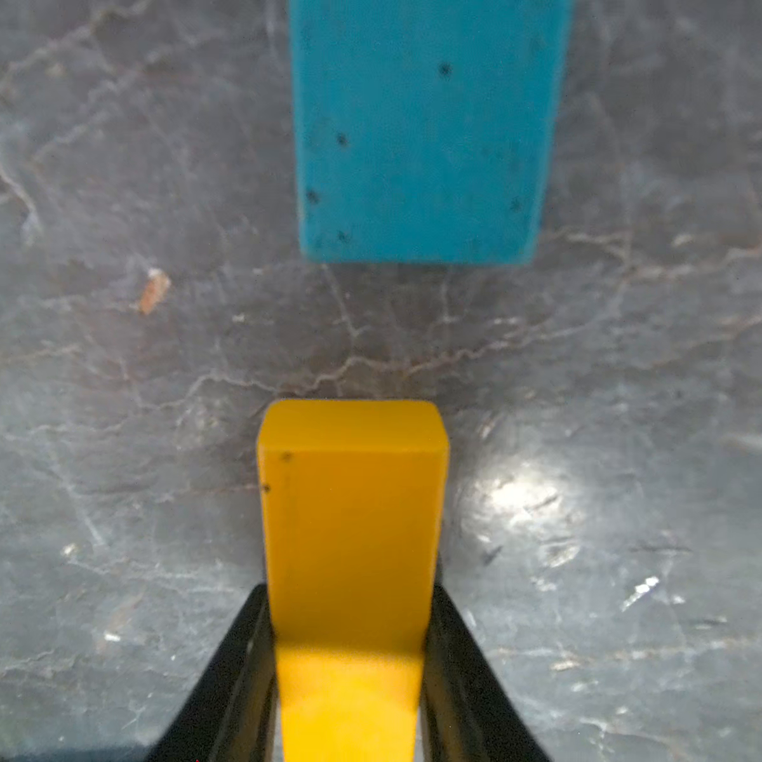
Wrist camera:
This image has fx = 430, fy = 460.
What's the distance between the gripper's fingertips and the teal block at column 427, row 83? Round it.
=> 9 cm.
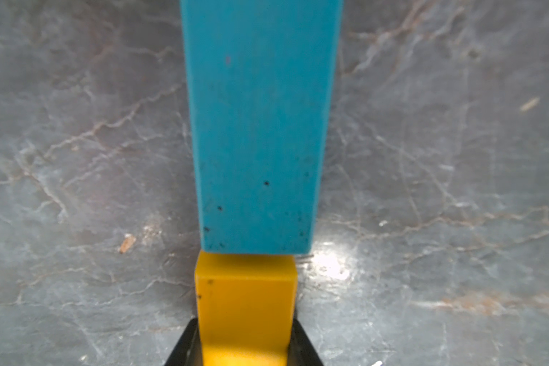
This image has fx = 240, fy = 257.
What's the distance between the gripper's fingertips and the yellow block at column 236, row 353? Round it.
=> 1 cm.
